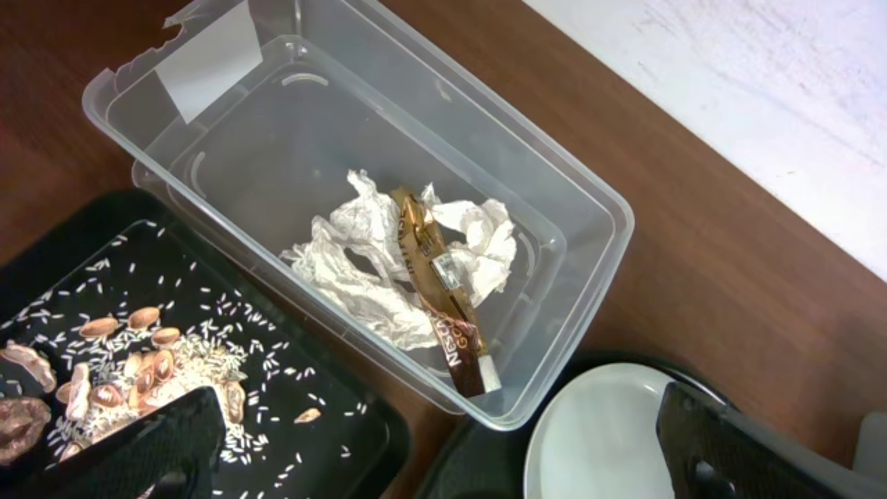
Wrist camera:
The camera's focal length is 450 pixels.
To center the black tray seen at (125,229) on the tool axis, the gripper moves 234 mm to the left and 58 mm down.
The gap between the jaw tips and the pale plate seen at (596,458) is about 331 mm.
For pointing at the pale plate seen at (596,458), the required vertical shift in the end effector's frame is down.
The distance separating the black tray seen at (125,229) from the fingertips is 333 mm.
